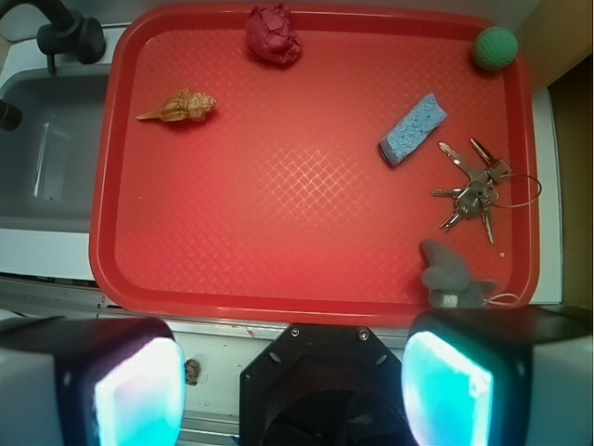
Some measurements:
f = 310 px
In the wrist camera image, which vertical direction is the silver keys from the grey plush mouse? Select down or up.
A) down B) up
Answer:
B
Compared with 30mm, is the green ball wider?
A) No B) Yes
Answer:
B
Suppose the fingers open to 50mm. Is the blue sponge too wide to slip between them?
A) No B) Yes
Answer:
A
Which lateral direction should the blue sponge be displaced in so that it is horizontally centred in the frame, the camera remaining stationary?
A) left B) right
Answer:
A
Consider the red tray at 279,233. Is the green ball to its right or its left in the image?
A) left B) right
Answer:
B
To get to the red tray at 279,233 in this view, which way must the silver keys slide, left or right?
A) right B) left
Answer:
B
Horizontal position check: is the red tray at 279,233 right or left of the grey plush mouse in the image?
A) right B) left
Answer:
B
